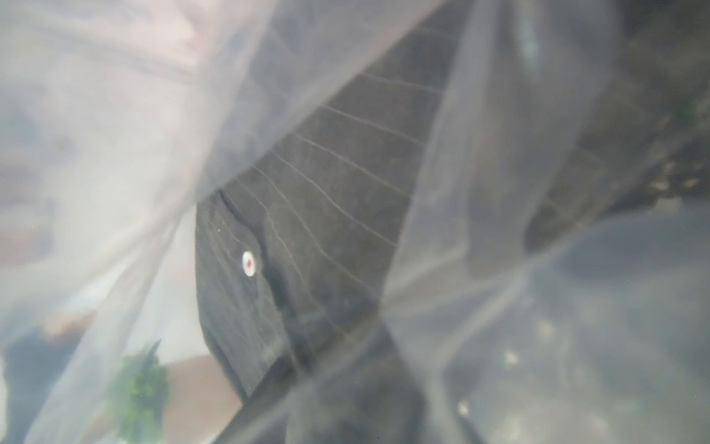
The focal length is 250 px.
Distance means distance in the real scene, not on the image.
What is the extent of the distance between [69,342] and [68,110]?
1.345 ft

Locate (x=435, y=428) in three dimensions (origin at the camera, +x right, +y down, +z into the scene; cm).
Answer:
(4.6, 9.6, 12.6)

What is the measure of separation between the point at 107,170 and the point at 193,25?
32.1 centimetres

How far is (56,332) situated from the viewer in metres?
0.451

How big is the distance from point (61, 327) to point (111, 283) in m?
0.094

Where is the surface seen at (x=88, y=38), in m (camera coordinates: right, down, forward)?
(-0.500, -0.341, 0.484)

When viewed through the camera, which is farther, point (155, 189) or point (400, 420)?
point (155, 189)

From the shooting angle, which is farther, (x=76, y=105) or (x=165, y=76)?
(x=165, y=76)

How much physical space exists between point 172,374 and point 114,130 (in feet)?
1.534

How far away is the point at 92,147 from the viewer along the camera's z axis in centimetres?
49.2

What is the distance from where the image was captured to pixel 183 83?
23.14 inches

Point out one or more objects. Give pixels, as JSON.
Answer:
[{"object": "shirt", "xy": [326, 199]}]

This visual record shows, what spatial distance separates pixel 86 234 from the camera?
1.580ft

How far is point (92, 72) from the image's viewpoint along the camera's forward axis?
49.7 centimetres

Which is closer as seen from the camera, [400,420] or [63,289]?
[400,420]

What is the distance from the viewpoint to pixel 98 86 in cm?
50.2

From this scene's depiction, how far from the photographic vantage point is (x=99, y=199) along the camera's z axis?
0.495 metres

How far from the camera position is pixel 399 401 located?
135 millimetres
